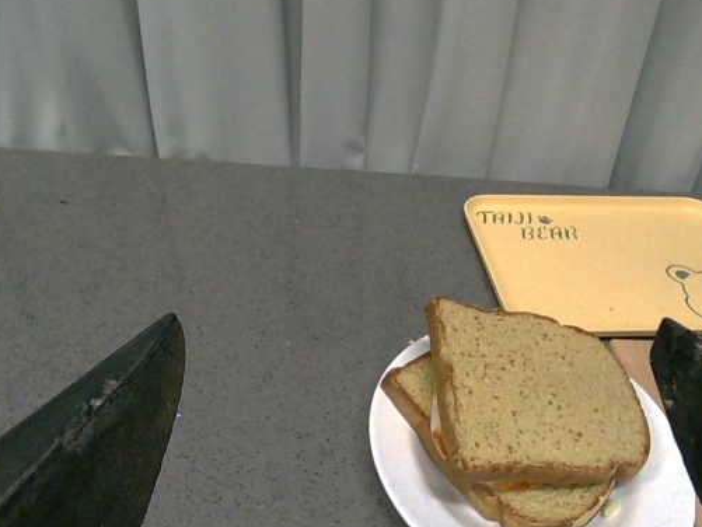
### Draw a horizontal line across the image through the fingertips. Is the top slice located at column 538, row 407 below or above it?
Below.

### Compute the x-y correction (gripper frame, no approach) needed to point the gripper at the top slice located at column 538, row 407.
3.8 inches to the right and 7.7 inches down.

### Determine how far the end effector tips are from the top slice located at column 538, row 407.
10.7 inches.

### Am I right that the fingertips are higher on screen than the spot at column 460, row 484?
Yes.

